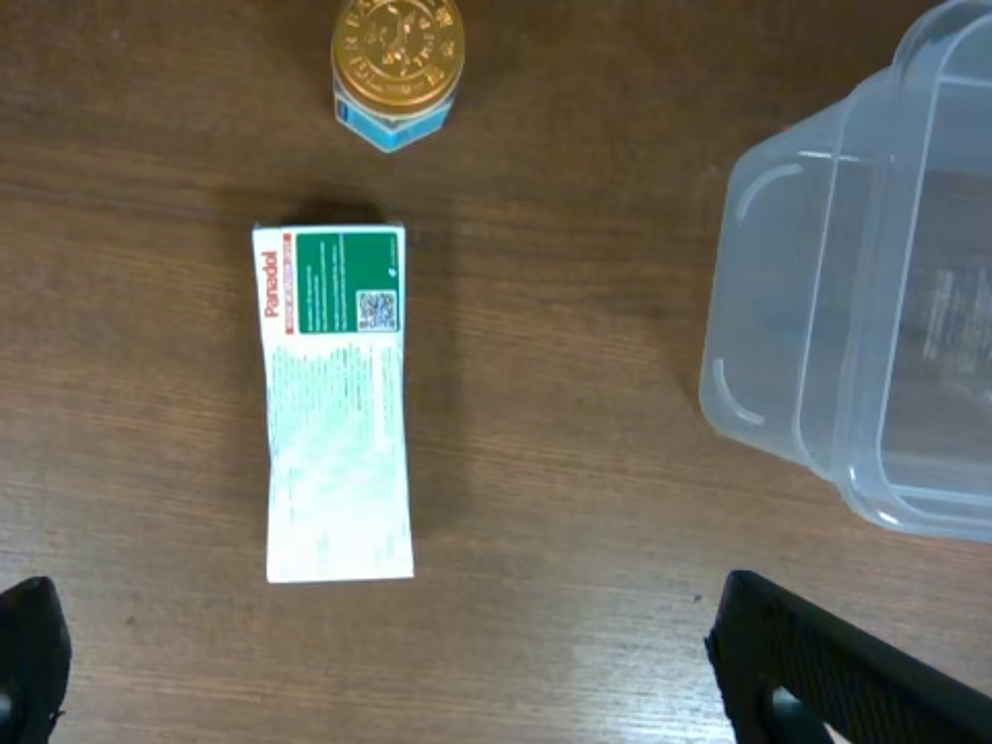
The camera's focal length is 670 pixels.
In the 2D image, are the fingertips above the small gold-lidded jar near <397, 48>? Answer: no
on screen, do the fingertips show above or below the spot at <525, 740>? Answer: above
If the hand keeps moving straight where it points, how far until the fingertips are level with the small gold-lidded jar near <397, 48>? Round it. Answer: approx. 15 cm
